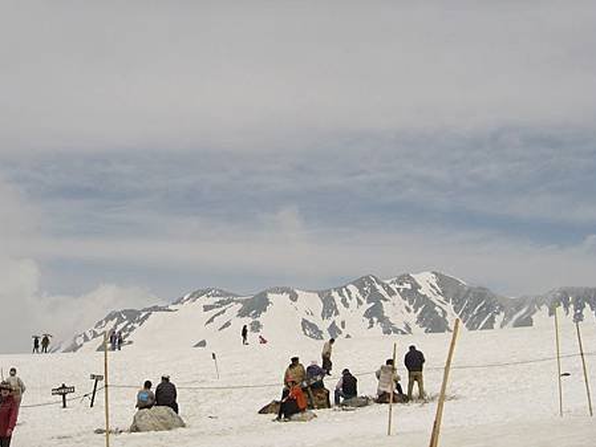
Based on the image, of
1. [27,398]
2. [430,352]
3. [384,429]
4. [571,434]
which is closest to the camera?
[571,434]

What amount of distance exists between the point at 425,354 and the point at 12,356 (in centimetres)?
2716

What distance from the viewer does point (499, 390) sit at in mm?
26530

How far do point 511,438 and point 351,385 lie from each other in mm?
12010

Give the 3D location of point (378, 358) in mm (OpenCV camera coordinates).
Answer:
(4055, 6807, 38241)

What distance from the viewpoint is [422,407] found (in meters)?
23.3

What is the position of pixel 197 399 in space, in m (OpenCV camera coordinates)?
(-4.05, 7.10, 30.32)

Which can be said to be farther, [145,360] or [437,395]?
[145,360]

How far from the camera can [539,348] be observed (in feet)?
119

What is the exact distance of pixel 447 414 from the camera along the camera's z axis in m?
21.2

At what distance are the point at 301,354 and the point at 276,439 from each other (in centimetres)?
2296

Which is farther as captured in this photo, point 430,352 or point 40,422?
point 430,352

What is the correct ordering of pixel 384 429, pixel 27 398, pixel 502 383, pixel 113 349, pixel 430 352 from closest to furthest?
pixel 384 429 < pixel 502 383 < pixel 27 398 < pixel 430 352 < pixel 113 349

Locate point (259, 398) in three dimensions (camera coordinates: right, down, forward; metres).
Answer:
(-1.51, 6.86, 29.60)

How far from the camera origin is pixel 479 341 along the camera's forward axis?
41083 mm

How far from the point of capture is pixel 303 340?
4992 centimetres

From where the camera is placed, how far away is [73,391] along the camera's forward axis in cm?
3134

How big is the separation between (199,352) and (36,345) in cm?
1749

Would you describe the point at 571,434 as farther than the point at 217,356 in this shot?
No

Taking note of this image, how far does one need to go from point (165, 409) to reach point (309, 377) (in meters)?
5.04

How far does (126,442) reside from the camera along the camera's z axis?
19981 mm

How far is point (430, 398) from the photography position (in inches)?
998

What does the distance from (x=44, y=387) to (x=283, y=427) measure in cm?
1948
